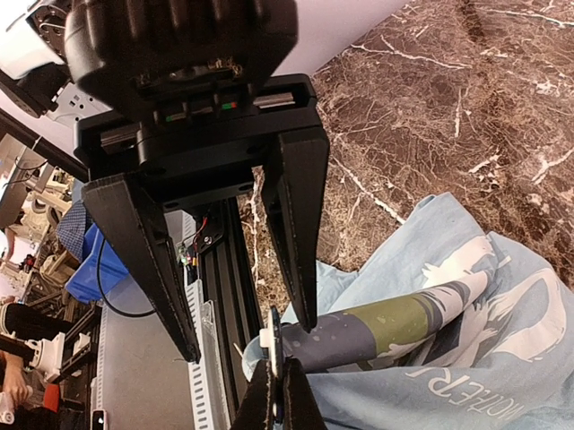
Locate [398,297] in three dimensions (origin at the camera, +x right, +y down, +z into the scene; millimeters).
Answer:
(70, 48, 166)

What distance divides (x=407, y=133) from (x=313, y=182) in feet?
1.000

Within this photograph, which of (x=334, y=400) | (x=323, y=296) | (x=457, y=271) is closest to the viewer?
(x=334, y=400)

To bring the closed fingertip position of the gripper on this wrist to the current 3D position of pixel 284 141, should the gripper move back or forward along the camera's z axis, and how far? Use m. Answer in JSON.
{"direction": "forward", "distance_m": 0.017}

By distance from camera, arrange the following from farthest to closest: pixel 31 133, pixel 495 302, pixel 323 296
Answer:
1. pixel 31 133
2. pixel 323 296
3. pixel 495 302

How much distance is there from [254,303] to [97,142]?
0.331m

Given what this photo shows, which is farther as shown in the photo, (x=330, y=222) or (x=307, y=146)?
(x=330, y=222)

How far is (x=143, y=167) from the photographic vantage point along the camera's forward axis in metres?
0.106

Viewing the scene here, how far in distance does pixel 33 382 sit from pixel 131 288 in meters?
2.563

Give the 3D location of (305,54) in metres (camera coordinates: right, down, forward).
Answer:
(0.056, -0.339, 0.584)

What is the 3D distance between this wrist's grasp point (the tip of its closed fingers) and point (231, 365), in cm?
30.8

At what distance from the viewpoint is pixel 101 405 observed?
508 millimetres

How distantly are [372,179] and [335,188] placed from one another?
0.053m

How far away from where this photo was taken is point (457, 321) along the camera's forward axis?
7.23 inches

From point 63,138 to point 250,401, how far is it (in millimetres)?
766

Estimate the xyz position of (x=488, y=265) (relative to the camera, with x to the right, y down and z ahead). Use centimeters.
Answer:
(16.1, 3.9, 19.7)

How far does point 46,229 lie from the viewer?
259.5 cm

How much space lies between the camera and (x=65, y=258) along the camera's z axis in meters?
1.988

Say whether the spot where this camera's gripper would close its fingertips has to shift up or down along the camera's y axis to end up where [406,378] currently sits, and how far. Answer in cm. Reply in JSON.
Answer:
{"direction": "down", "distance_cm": 1.9}

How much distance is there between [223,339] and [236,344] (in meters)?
0.029

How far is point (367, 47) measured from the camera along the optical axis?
0.518 m

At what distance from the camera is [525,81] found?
0.889ft

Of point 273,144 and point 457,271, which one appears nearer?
point 273,144

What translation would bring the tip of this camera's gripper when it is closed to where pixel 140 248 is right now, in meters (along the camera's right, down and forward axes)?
(-0.051, -0.040, 0.010)

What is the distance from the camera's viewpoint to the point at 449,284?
0.590 feet

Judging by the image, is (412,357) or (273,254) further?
(273,254)

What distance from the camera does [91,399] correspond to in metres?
0.547
